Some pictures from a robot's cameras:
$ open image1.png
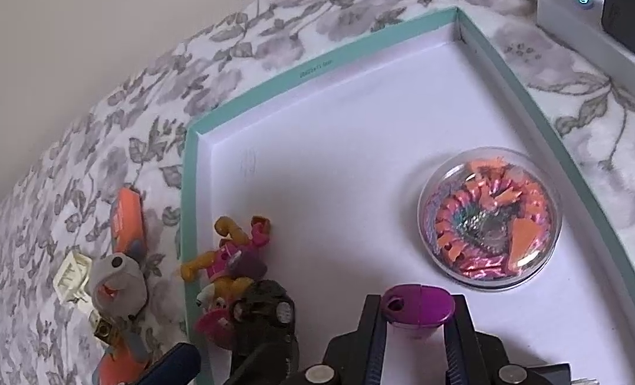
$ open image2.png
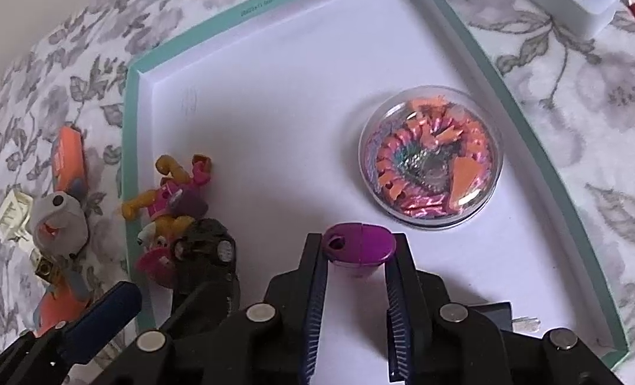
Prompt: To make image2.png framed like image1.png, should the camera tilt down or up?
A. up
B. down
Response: A.

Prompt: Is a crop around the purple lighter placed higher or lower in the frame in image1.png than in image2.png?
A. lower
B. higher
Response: A.

